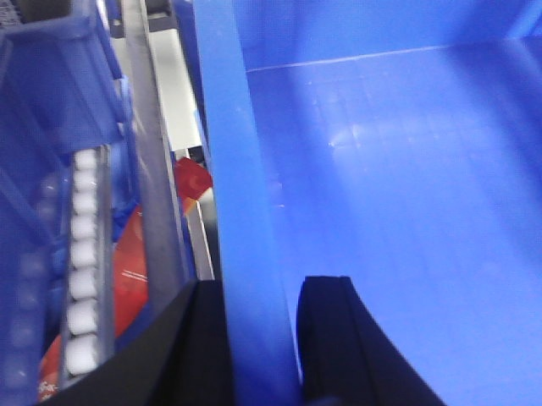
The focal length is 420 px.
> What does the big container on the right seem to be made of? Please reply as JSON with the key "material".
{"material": "plastic"}
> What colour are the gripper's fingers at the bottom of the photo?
Black
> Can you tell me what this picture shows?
A close-up from a robot gripper shows its black fingers at the rim of a smooth blue plastic bin, with a row of small white rounded objects and some red items to the left.
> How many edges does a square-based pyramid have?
Eight edges
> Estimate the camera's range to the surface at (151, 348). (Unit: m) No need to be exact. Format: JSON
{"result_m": 0.08}
